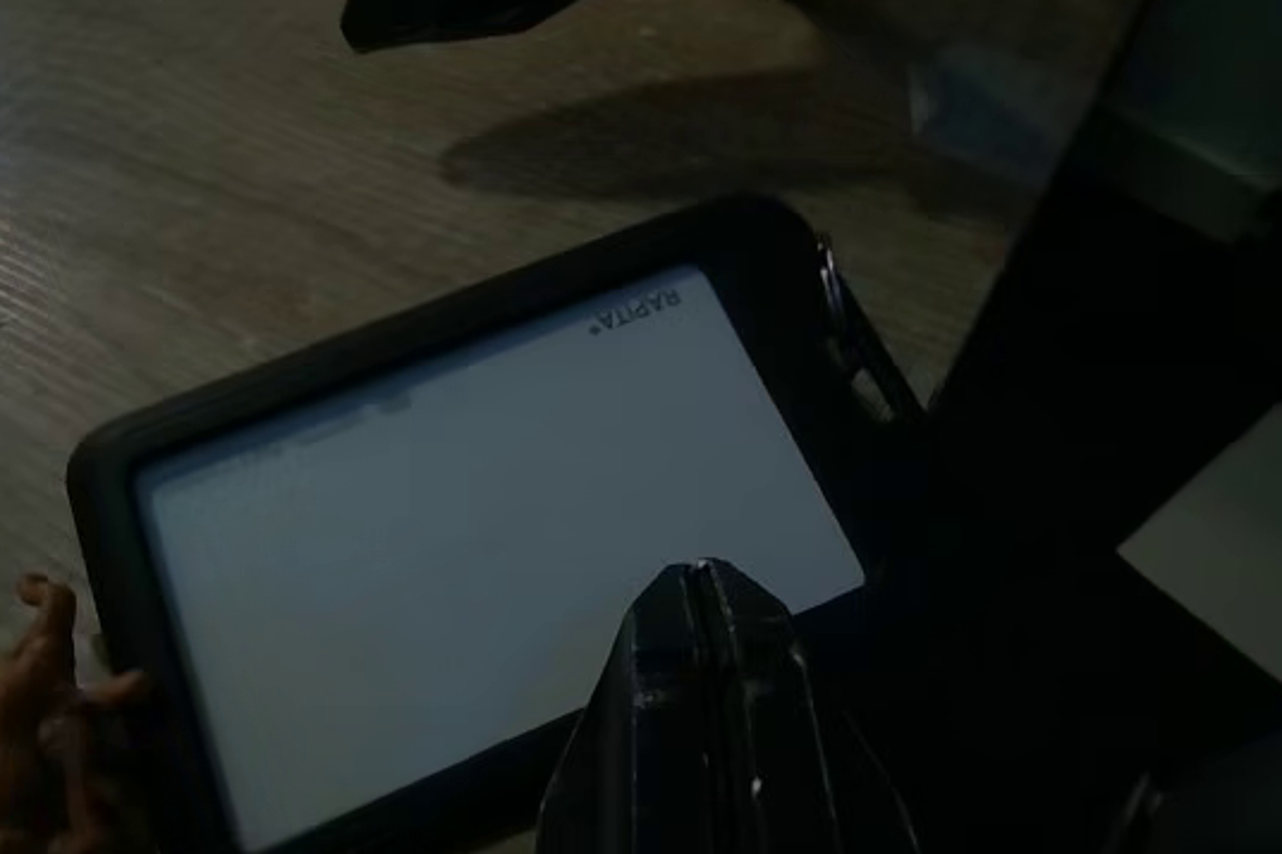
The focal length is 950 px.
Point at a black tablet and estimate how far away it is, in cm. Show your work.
Pixel: (369, 551)
Opposite edges: (160, 685), (868, 421)
Span in pixels = √((868 - 160)² + (685 - 421)²) = 756 px
True span ≈ 10.1 cm
Depth = focal length · true span / span in pixels = 950 · 10.1 / 756 = 12.7 cm
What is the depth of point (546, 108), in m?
0.193
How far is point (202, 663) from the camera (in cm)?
12.3
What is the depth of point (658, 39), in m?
0.206
